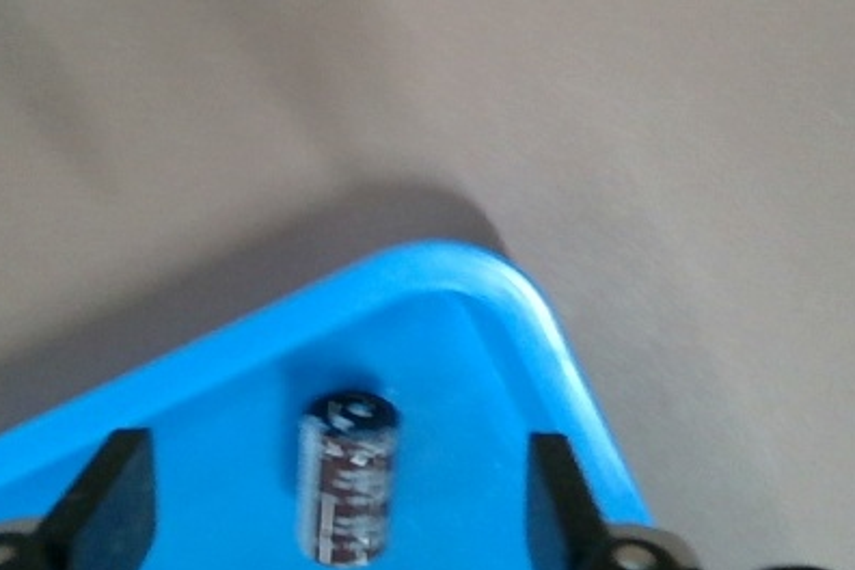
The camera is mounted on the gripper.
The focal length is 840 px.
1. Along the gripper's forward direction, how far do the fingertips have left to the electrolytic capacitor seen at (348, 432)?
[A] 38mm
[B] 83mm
B
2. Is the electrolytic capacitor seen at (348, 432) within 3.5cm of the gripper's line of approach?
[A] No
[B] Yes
B
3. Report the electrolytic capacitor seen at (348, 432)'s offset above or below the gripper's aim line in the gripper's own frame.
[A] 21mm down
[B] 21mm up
A
